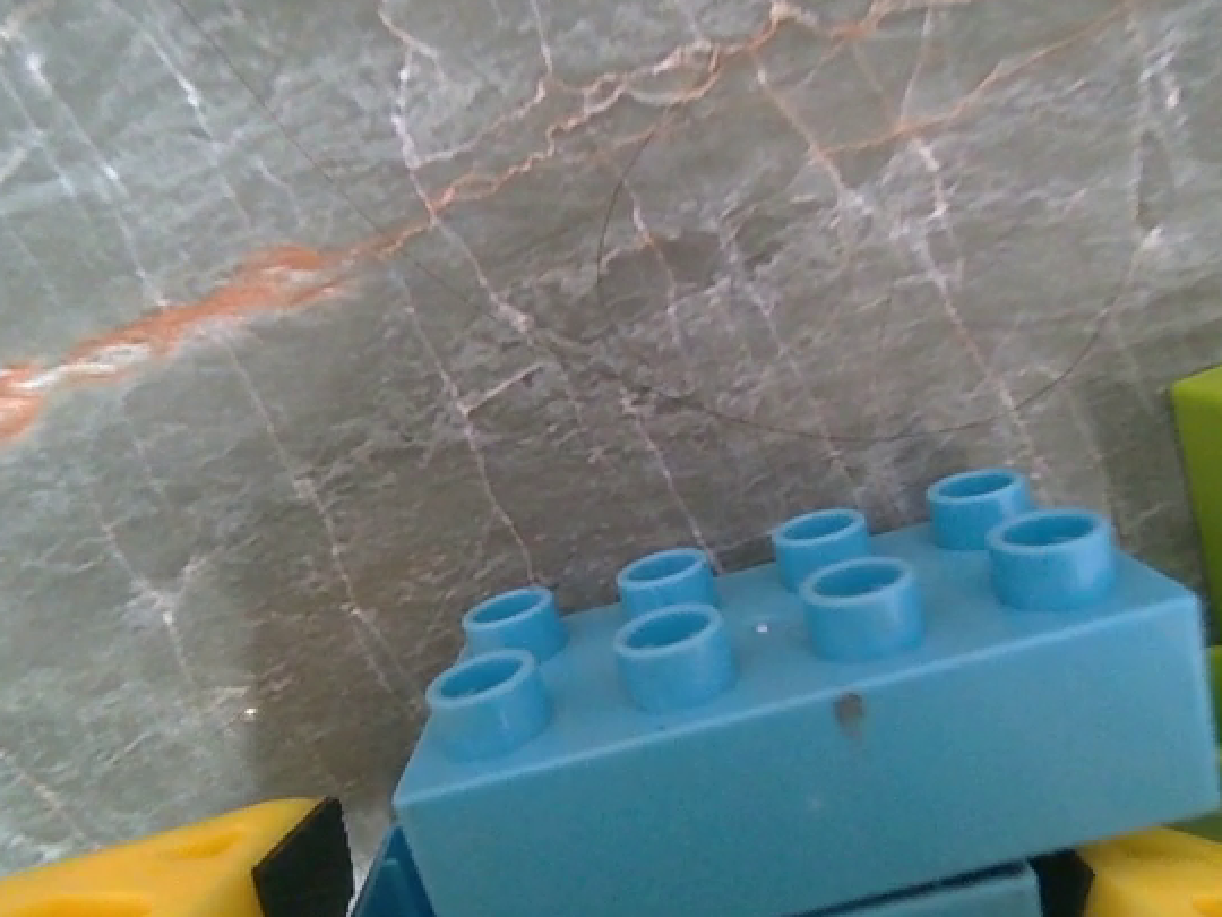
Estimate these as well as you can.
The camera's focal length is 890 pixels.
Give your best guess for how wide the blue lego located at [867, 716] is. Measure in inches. ~1.3 in
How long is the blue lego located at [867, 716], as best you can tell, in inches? ~2.5 in
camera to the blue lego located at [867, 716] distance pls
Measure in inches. ~2.7 in
